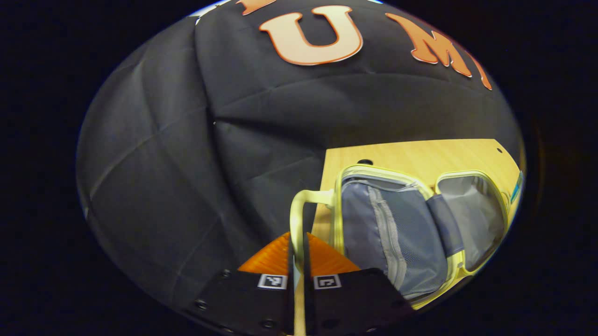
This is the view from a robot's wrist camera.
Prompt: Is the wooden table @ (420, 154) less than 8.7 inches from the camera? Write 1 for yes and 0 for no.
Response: 0

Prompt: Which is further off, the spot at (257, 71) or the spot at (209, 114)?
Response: the spot at (209, 114)

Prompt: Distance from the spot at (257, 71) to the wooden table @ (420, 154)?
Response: 25.1 inches

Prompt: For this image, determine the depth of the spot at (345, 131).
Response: 19.4 inches

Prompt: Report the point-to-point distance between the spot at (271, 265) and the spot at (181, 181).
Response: 15.9 inches

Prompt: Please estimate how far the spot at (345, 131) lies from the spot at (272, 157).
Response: 11.5 inches

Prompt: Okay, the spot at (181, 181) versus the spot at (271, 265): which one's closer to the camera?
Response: the spot at (271, 265)

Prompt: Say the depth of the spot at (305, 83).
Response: 15.0 inches

